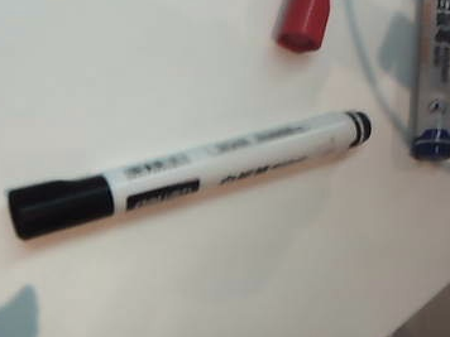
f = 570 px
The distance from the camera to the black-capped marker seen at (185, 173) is 19.5 centimetres.
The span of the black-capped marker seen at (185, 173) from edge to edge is 1.5 centimetres.
